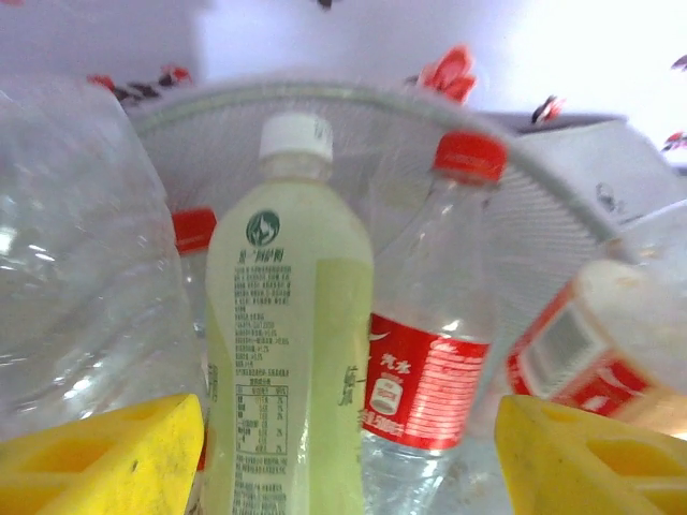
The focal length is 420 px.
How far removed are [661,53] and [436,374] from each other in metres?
0.518

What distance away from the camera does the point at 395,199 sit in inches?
8.71

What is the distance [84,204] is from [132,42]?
283 mm

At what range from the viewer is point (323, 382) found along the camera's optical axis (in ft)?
0.421

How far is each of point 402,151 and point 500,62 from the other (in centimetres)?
32.2

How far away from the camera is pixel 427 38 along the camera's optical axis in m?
0.406

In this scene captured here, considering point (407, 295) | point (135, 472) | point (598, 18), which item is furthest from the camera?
point (598, 18)

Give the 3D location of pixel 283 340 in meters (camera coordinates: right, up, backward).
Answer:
(-0.018, -0.025, -0.127)

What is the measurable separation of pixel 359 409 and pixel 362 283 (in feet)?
0.138

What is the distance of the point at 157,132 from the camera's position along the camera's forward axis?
16.1 cm

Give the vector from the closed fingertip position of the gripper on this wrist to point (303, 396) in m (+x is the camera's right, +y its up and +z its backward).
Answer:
(-0.013, -0.012, -0.031)

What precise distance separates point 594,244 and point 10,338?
0.224m

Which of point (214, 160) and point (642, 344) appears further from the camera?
point (214, 160)

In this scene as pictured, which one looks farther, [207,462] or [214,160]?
[214,160]

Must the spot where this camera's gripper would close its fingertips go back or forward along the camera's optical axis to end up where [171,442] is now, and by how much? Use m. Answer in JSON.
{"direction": "back", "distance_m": 0.019}

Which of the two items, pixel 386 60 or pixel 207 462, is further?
pixel 386 60

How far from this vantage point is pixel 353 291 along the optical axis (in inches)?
5.36

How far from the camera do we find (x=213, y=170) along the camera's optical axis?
0.612 ft

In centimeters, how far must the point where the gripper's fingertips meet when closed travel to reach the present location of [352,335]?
4.1

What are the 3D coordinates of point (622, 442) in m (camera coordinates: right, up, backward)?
(0.048, -0.032, -0.072)

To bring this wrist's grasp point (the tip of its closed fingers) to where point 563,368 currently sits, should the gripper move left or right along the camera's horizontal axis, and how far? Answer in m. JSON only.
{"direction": "right", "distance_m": 0.071}

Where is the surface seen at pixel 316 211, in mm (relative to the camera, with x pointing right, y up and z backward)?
(-9, 15, -136)

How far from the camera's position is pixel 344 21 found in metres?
0.379

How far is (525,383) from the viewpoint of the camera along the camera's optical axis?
0.496 ft

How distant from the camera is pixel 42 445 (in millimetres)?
66

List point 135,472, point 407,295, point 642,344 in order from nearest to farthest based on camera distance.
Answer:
point 135,472 < point 642,344 < point 407,295

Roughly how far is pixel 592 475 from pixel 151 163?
17.0 centimetres
